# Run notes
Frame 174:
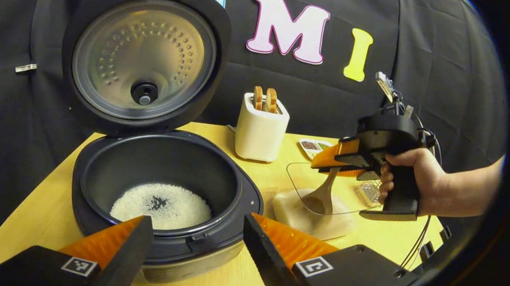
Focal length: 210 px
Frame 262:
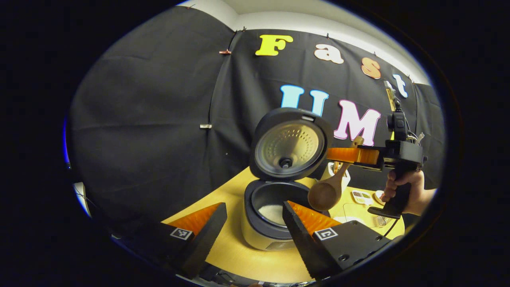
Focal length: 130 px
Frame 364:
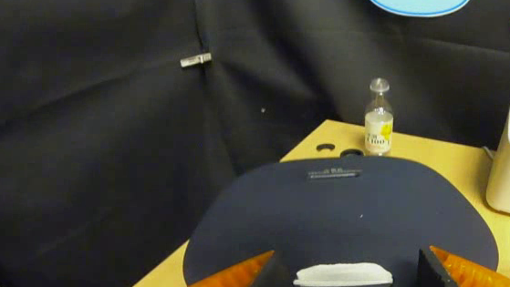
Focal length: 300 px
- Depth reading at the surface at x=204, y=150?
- 39.4 inches
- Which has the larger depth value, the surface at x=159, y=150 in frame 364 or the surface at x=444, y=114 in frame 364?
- The surface at x=159, y=150 in frame 364
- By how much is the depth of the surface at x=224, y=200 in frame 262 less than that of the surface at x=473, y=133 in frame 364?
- 5.4 inches
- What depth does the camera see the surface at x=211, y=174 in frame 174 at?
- 12.9 inches
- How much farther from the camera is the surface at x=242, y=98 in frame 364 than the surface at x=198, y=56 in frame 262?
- 15.0 inches
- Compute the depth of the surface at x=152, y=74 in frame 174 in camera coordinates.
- 10.1 inches
